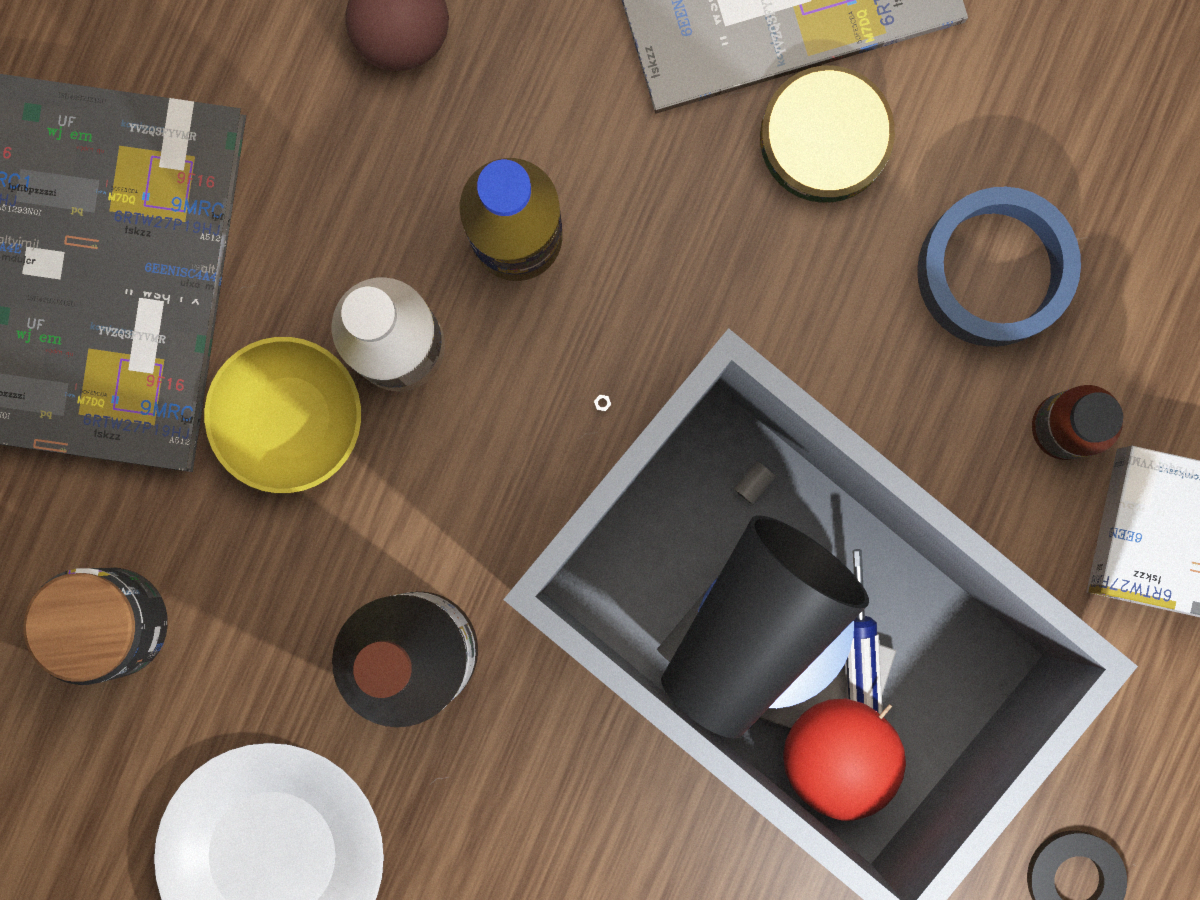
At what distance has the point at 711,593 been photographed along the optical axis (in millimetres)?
1542

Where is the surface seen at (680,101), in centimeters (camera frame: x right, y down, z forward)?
(5.2, -22.6, 172.4)

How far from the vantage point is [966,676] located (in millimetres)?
1721

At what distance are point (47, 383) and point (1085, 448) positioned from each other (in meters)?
0.657

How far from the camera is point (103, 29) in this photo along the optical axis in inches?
68.54

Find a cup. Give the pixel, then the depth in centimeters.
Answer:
(761,626), 151.2 centimeters

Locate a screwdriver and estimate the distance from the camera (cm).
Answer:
(864, 655), 166.9 cm

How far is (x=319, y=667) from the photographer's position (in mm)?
1724

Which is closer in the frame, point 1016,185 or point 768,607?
point 768,607

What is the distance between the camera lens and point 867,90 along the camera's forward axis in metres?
1.704

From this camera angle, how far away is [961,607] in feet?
5.652

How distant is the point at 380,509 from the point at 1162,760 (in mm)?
531

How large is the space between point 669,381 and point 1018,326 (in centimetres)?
22.7

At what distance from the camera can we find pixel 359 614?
1532 mm

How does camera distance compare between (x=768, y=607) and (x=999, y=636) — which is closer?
(x=768, y=607)

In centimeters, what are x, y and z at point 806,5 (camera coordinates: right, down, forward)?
(13.4, -28.8, 172.6)

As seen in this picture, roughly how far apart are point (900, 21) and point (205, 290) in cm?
48.1

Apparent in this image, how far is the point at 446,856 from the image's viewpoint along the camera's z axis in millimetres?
1719
